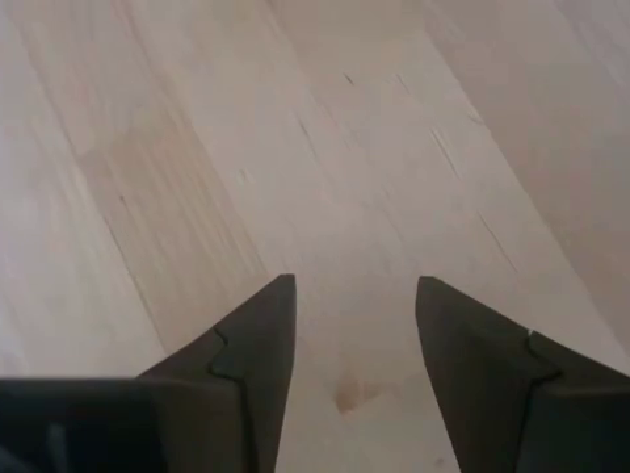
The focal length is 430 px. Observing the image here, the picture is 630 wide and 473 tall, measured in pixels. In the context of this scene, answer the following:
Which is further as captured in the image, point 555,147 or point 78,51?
point 78,51

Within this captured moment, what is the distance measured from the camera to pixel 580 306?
5.87 inches

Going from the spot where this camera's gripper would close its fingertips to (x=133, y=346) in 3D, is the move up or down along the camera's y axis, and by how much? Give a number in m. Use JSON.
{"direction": "down", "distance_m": 0.024}

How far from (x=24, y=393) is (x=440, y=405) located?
80 mm

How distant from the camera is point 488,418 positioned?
0.232 feet

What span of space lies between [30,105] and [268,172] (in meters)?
0.11

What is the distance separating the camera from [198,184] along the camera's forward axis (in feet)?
0.56

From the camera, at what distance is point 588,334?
0.15 m

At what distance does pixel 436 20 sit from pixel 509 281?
108 millimetres

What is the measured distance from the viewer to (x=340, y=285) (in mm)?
158

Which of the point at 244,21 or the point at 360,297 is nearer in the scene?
the point at 360,297

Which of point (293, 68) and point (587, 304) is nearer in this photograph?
point (587, 304)

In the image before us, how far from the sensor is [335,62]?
172 mm

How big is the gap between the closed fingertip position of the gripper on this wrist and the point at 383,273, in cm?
5.0

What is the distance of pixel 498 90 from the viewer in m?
0.16

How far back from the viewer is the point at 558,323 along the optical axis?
14.9 cm

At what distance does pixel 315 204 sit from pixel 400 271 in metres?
0.04

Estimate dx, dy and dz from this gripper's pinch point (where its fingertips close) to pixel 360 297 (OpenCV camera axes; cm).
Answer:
(0.6, 0.4, 4.8)

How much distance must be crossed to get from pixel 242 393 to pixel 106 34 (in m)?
0.18

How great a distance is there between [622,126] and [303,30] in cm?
12.9

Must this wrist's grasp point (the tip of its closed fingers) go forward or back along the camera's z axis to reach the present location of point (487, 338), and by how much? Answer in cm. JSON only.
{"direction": "back", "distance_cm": 3.7}

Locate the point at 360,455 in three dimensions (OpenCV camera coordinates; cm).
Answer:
(1.6, 7.7, 14.9)

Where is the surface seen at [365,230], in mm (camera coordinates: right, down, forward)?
(19, -2, 160)

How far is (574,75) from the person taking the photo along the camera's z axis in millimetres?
162

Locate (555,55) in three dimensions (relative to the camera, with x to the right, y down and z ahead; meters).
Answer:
(0.094, -0.071, 0.163)
